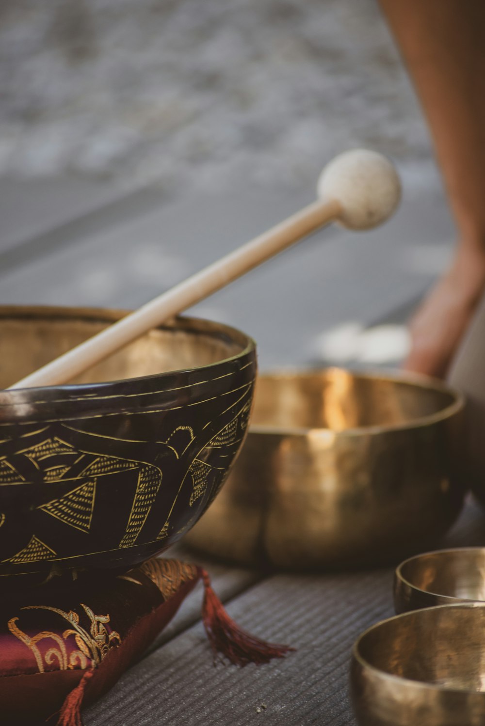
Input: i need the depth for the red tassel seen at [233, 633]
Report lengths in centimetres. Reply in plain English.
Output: I'd estimate 70.5 centimetres.
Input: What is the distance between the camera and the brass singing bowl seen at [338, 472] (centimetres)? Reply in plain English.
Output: It's about 77.6 centimetres away.
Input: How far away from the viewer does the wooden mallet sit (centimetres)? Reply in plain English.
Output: That's 76.1 centimetres.
